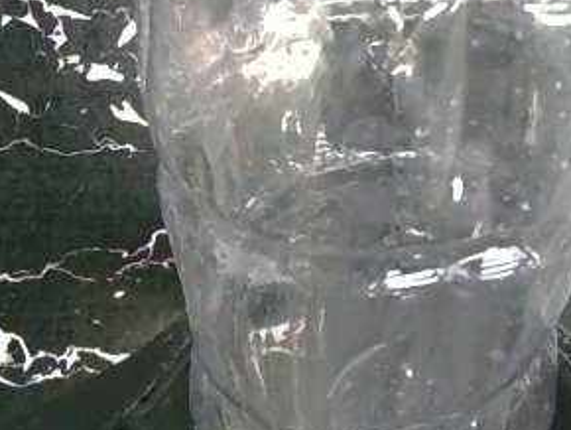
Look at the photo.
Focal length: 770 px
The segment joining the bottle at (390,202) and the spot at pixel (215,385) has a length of 3.7 cm.
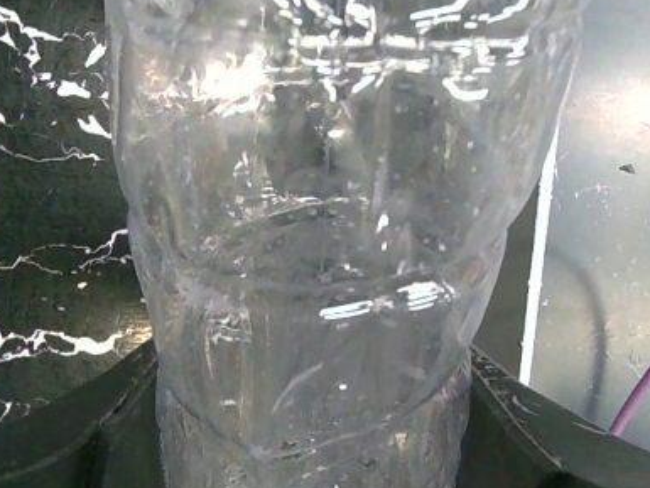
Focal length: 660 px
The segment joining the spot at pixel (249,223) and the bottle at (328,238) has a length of 1.0 cm.
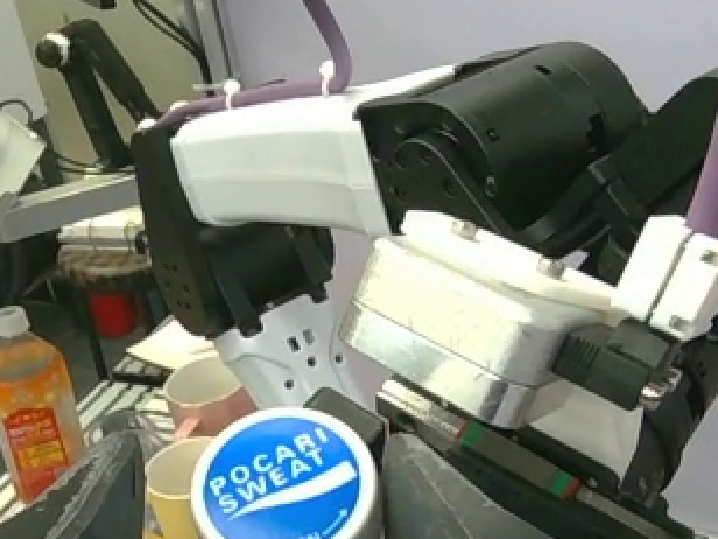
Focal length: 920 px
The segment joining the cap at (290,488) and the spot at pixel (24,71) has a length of 277.2 cm.
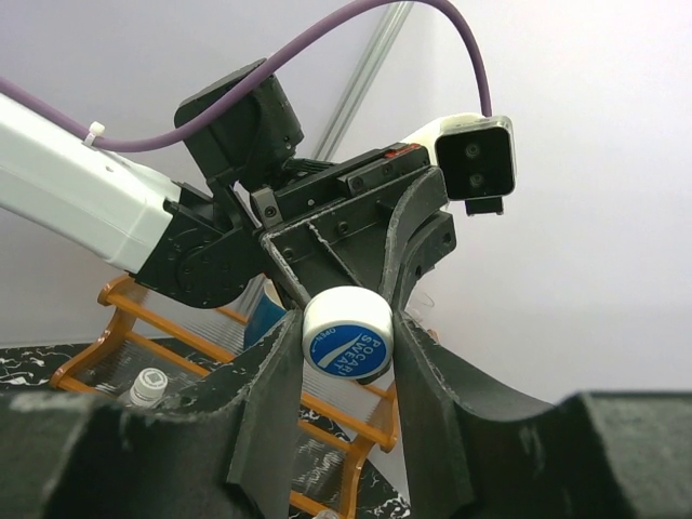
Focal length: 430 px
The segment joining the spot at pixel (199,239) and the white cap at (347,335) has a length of 17.0 cm.
